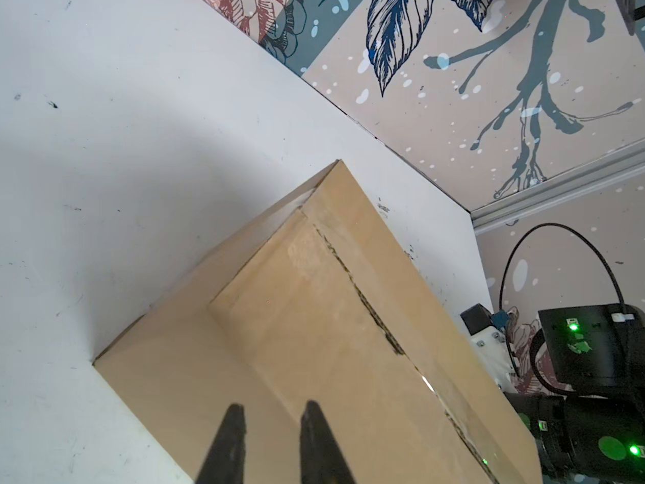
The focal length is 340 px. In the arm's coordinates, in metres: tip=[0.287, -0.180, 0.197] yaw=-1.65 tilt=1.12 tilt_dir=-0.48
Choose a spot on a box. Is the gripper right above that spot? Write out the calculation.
Box: pixel (306, 313)
Spot straight below the gripper: (87, 426)
Gap right in the picture ~ 0.038 m
Gap up in the picture ~ 0.038 m
Picture right, in the arm's axes = (cos(yaw), sin(yaw)) = (cos(-1.65), sin(-1.65)) = (-0.079, -0.997)
Picture up, in the arm's axes = (-sin(yaw), cos(yaw)) = (0.997, -0.079)
Move = gap right * picture right + gap up * picture up = 0.038 * (-0.079, -0.997) + 0.038 * (0.997, -0.079) = (0.035, -0.041) m
New position = tip + move = (0.287, -0.180) + (0.035, -0.041) = (0.322, -0.221) m
Length of the move = sqrt(0.035**2 + (-0.041)**2) = 0.054 m
Lined up (within 0.02 m)? 0.054 >= 0.02, so no
